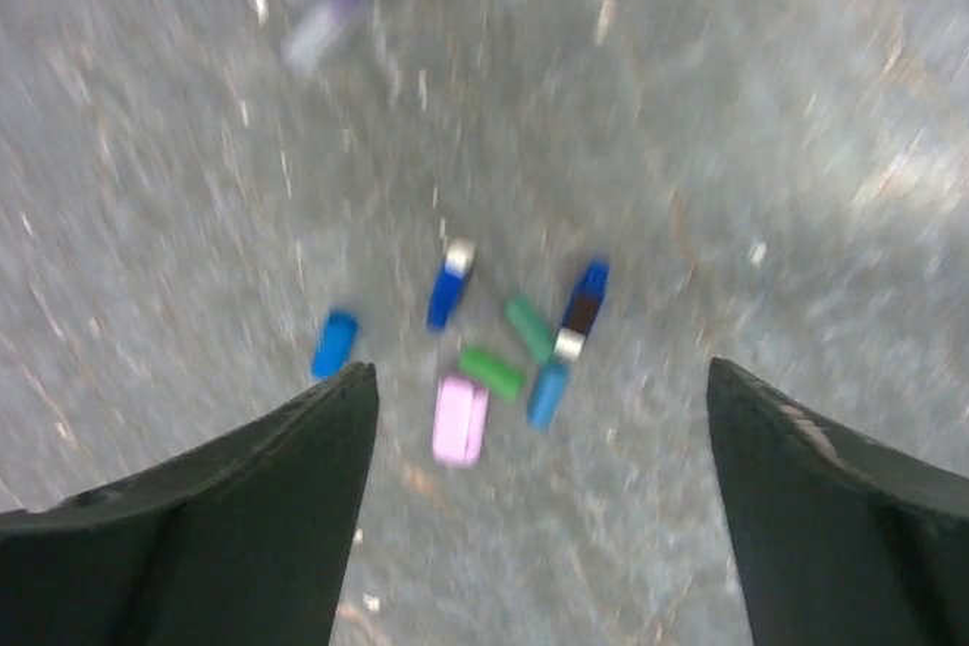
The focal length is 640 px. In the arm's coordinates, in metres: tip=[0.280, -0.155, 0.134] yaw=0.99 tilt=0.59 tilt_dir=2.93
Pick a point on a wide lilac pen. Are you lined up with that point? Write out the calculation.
Wide lilac pen: at (325, 25)
Going straight down, the gripper lands at: (613, 243)
Gap right in the picture ≈ -0.116 m
Gap up in the picture ≈ 0.085 m
Picture right, in the arm's axes = (cos(yaw), sin(yaw)) = (cos(0.99), sin(0.99)) = (0.549, 0.836)
Picture up, in the arm's axes = (-sin(yaw), cos(yaw)) = (-0.836, 0.549)
Move = gap right * picture right + gap up * picture up = -0.116 * (0.549, 0.836) + 0.085 * (-0.836, 0.549) = (-0.135, -0.050) m
New position = tip + move = (0.280, -0.155) + (-0.135, -0.050) = (0.145, -0.205) m
Distance to move = sqrt((-0.135)^2 + (-0.050)^2) = 0.144 m
Lined up (within 0.02 m)? 0.144 >= 0.02, so no
